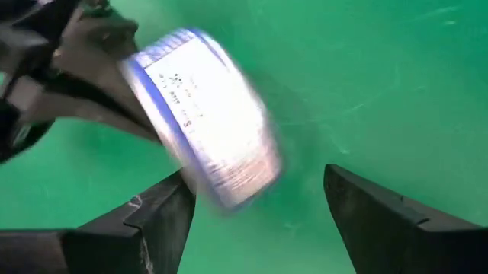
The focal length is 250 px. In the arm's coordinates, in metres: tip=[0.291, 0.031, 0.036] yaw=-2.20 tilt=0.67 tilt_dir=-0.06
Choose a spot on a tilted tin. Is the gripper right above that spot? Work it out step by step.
Tilted tin: pixel (206, 114)
Spot straight below the gripper: (267, 177)
Offset right in the image ≈ -0.015 m
Offset up in the image ≈ 0.024 m
Image right, in the arm's axes = (cos(yaw), sin(yaw)) = (cos(-2.20), sin(-2.20)) = (-0.589, -0.808)
Image up, in the arm's axes = (-sin(yaw), cos(yaw)) = (0.808, -0.589)
Move = offset right × image right + offset up × image up = -0.015 × (-0.589, -0.808) + 0.024 × (0.808, -0.589) = (0.028, -0.002) m
New position = tip + move = (0.291, 0.031) + (0.028, -0.002) = (0.319, 0.029) m
Length of the move = √(0.028² + (-0.002)²) = 0.028 m
Lined up (within 0.02 m)? 0.028 ≥ 0.02, so no
